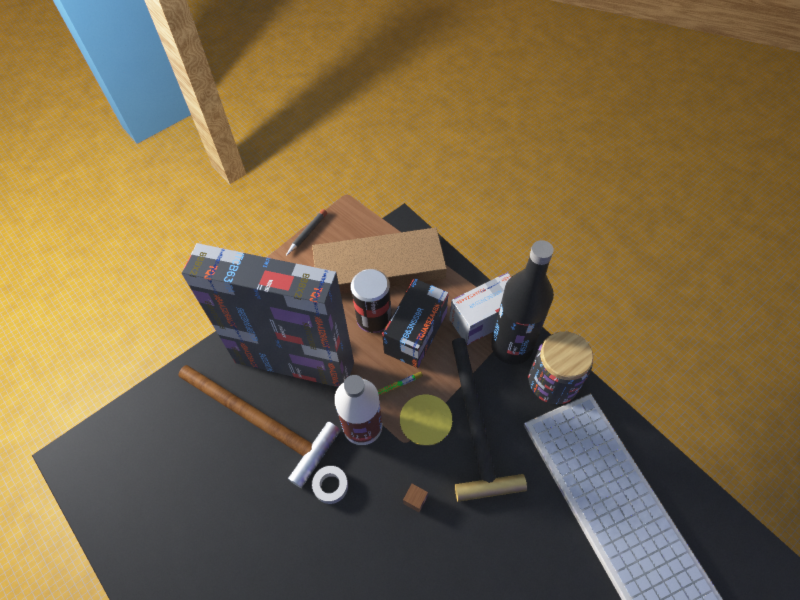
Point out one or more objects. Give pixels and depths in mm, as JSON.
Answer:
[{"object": "cube", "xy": [415, 497], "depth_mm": 938}]

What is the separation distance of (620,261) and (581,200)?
12.03 inches

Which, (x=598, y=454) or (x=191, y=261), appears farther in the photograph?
(x=598, y=454)

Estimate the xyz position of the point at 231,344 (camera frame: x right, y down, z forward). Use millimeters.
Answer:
(-284, 75, 1017)

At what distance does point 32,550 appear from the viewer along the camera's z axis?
1736 millimetres

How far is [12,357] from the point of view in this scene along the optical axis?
205.4 centimetres

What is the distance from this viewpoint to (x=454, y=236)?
228.1cm

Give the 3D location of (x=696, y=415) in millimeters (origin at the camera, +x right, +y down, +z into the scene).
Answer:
(936, 365, 1905)

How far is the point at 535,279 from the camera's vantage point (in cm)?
87.9

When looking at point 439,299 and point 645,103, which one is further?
point 645,103

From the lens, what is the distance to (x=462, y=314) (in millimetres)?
1050

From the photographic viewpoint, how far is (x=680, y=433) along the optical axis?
6.157 feet

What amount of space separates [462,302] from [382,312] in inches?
5.59

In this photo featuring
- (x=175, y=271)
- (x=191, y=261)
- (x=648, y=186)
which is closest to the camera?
(x=191, y=261)

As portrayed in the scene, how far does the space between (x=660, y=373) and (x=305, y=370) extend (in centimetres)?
139.5

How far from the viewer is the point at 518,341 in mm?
1002

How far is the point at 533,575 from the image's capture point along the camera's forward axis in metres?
0.904

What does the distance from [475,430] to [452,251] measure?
0.380m
